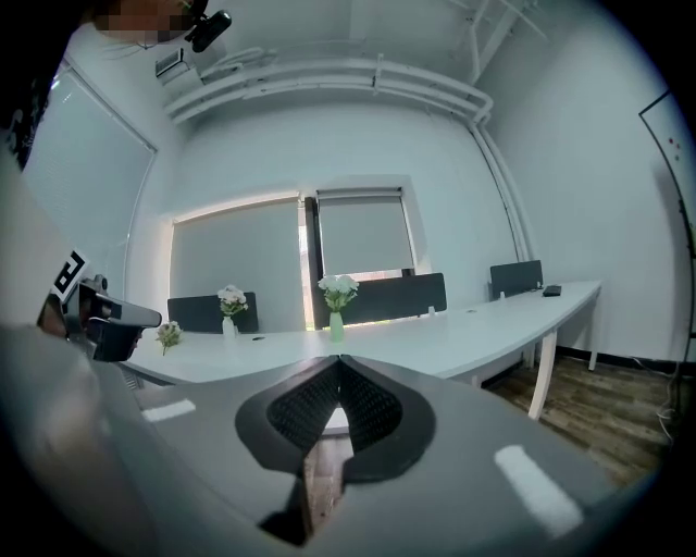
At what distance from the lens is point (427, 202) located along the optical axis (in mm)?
1074

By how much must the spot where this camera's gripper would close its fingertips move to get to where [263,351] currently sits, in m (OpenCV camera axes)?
(-0.318, 0.251, 0.465)

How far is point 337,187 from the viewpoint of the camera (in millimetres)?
1184

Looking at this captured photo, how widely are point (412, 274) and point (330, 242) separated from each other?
690 millimetres

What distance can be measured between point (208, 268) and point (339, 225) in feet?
3.55

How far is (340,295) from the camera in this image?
0.62 meters

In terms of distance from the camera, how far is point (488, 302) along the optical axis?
93.3 centimetres

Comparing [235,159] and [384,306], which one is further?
[235,159]

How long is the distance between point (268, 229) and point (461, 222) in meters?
1.47

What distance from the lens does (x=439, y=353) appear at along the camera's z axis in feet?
1.35

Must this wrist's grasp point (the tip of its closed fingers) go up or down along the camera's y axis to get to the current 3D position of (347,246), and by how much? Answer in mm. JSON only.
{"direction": "up", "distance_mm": 261}

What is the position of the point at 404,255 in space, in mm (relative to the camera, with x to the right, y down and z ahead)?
(441, -151, 1212)

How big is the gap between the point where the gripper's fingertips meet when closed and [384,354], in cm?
43.4

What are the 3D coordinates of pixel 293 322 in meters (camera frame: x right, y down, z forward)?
(-0.358, 0.322, 1.054)

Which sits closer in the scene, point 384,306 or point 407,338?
point 407,338

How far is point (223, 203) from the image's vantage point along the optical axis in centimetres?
110.2

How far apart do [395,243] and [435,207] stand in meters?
0.41

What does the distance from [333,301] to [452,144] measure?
186.3 cm

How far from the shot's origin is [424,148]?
1.15 metres

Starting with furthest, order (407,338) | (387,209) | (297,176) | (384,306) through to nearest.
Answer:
1. (387,209)
2. (297,176)
3. (384,306)
4. (407,338)

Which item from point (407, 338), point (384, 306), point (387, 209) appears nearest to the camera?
point (407, 338)

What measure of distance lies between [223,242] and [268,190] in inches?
20.59

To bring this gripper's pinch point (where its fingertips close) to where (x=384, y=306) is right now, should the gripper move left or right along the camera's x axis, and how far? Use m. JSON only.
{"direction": "right", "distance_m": 0.219}

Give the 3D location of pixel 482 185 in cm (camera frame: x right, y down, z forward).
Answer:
(126.6, -83.3, 115.7)

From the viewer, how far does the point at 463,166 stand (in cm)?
116.3

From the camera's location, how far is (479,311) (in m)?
0.77

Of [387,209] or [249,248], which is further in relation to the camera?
[387,209]
